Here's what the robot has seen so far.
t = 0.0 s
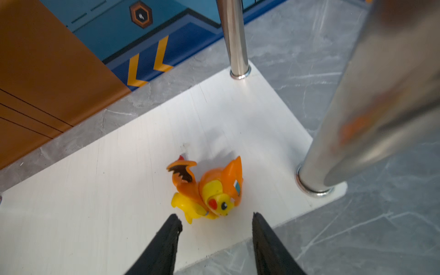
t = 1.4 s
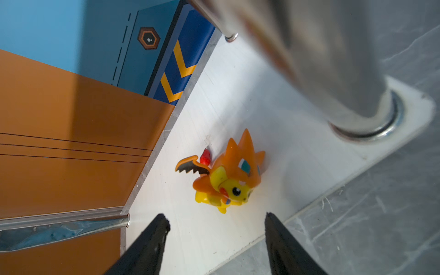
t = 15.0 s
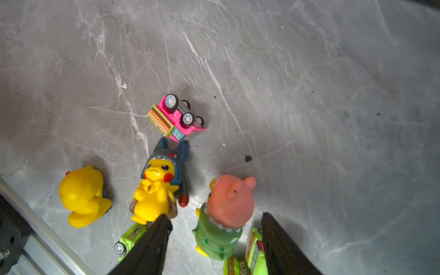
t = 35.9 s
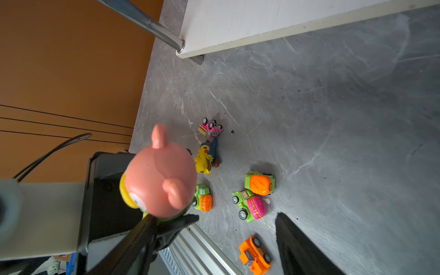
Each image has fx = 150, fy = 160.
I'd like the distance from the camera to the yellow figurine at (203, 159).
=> 29.7 cm.
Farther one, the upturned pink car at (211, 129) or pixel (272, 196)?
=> The upturned pink car at (211, 129).
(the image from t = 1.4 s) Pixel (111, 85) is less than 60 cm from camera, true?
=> Yes.
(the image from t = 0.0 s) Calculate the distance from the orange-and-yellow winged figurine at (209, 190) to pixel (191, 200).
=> 1.8 cm.
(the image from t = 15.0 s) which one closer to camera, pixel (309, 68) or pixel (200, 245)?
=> Pixel (200, 245).
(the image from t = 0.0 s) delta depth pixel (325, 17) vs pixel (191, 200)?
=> 19.1 cm.
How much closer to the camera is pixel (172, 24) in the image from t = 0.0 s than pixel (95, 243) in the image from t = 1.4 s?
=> 28.2 cm.
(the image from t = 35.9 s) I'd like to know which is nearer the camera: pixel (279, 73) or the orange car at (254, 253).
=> The orange car at (254, 253).
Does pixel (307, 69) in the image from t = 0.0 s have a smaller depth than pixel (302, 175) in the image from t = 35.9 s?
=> No.
